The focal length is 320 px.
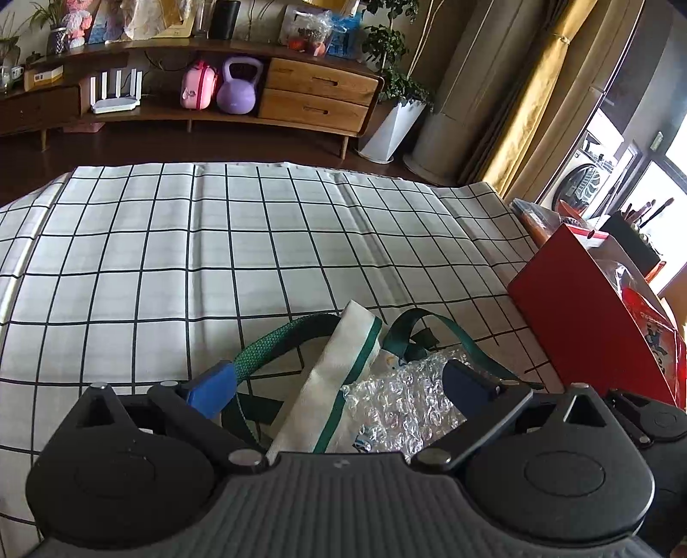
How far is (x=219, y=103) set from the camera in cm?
116.9

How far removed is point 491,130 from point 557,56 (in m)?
0.577

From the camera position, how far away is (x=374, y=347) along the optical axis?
0.211 metres

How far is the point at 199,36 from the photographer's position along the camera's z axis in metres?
1.058

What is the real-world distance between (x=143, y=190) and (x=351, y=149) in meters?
1.543

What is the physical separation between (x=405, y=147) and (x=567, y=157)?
95.7 cm

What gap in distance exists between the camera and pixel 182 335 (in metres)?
0.196

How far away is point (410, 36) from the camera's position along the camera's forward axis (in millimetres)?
1230

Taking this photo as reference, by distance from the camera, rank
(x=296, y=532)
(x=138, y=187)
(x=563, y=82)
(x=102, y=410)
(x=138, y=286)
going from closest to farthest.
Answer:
1. (x=296, y=532)
2. (x=102, y=410)
3. (x=138, y=286)
4. (x=138, y=187)
5. (x=563, y=82)

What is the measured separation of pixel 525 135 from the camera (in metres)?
1.289

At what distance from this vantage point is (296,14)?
1010 millimetres

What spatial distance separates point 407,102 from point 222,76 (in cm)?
87.4

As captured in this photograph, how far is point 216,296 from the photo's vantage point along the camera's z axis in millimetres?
226

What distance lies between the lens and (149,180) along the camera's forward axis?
0.287 meters

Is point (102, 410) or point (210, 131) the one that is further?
point (210, 131)

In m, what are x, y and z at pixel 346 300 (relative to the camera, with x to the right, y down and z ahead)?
(0.005, 0.012, 0.265)

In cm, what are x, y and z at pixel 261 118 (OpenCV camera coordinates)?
(-35.0, -73.8, 125.7)

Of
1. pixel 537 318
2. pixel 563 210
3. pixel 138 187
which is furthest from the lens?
pixel 563 210

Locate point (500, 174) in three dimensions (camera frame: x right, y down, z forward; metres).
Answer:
(0.824, -0.573, 1.446)

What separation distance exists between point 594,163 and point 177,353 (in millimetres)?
2311

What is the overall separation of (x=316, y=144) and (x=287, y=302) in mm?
1524

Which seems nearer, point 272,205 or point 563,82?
point 272,205
